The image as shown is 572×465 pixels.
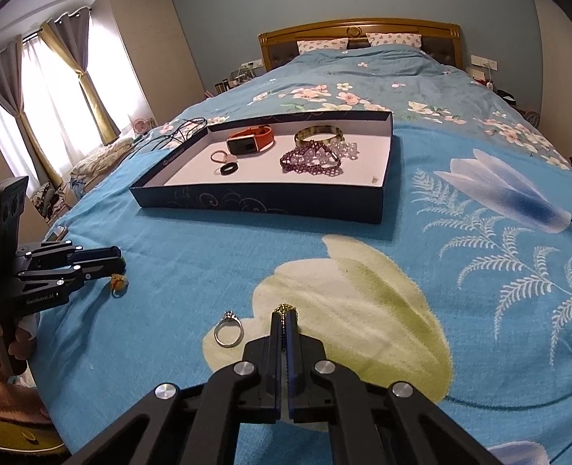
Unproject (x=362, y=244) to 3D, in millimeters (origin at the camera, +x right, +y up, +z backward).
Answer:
(53, -7, -165)

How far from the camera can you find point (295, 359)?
79mm

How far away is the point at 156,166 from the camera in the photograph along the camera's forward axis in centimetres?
31.4

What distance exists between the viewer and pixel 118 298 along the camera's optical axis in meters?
0.18

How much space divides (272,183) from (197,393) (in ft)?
0.50

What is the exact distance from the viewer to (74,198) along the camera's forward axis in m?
1.51

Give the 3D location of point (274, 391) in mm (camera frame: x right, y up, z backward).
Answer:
(-3, -49, -67)

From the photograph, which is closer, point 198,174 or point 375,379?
point 375,379

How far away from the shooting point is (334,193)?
0.565 ft

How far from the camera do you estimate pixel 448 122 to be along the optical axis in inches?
20.33

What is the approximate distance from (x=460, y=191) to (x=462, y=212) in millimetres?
29

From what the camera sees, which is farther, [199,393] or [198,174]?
[198,174]

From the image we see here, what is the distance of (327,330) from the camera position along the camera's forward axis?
125 millimetres

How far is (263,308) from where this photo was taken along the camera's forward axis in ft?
0.48

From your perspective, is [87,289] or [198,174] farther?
[198,174]

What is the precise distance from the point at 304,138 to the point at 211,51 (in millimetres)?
2842

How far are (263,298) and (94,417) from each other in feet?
0.51
